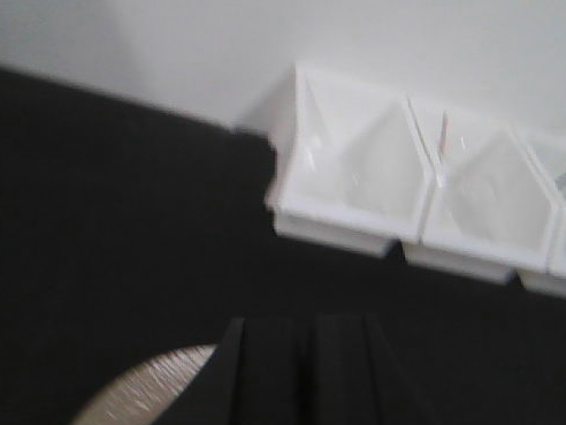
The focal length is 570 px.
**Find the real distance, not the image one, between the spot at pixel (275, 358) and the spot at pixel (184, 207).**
531 millimeters

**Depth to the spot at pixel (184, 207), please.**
622 millimeters

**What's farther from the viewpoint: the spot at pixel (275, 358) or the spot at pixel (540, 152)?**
the spot at pixel (540, 152)

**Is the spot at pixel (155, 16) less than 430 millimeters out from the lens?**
nope

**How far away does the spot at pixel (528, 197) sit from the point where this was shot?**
680 millimeters

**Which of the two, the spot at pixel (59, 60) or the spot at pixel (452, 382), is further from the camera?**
the spot at pixel (59, 60)

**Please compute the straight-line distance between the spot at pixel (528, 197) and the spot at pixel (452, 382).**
262 millimeters

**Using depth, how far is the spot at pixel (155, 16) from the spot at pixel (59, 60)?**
141 millimeters

